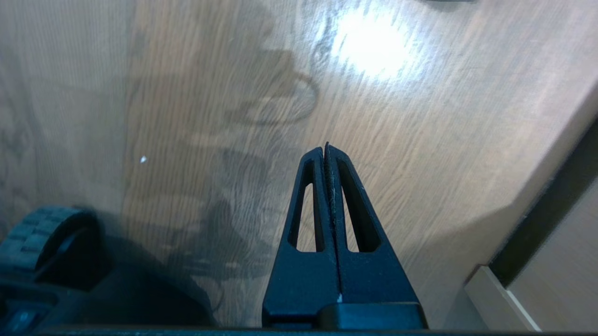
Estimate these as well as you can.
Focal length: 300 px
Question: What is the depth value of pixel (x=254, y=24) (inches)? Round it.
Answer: Approx. 15 in.

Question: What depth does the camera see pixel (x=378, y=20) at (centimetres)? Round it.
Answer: Approx. 38 cm.

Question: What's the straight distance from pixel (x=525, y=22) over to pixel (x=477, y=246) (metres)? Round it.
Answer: Approx. 0.33 m.

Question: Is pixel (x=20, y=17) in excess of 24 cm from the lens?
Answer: Yes.

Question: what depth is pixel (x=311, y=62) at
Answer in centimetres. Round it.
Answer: Approx. 40 cm.

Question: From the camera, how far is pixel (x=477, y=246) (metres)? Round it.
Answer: Approx. 0.48 m.

